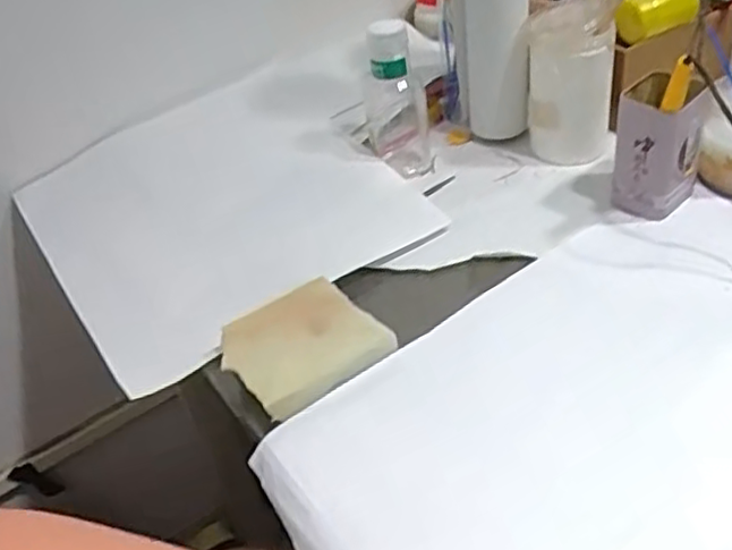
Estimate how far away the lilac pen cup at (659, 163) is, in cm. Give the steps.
Edge pixels: (706, 91), (613, 205)
True span ≈ 13.7 cm
Span in pixels = √((706 − 613)² + (205 − 91)²) = 147 px
Focal length ≈ 740 px
Distance from the camera = focal length × true span / span in pixels = 740 × 13.7 / 147 = 69.0 cm
